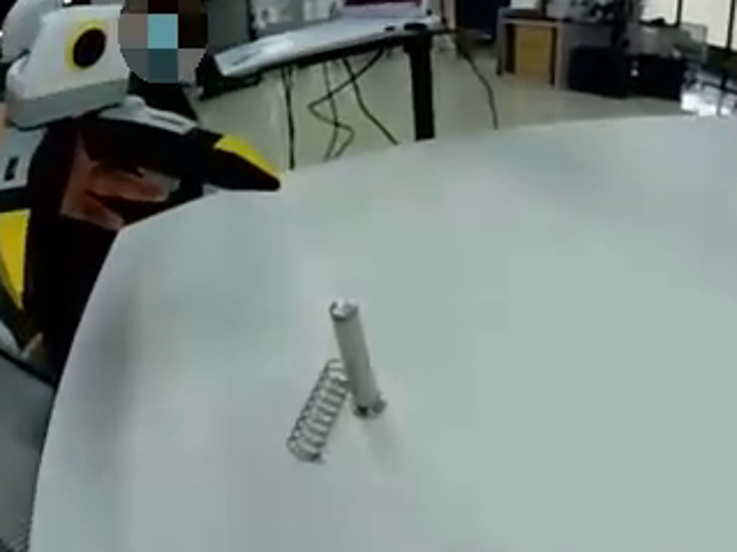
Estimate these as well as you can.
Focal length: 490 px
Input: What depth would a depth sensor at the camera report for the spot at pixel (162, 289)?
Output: around 14.8 inches
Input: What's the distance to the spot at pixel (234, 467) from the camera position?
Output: around 8.2 inches
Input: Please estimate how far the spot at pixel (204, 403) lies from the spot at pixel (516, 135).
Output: around 19.6 inches
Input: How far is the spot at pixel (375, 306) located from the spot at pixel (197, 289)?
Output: around 6.0 inches
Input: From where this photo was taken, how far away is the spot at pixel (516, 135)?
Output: around 23.2 inches
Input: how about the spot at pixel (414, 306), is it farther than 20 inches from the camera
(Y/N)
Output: N
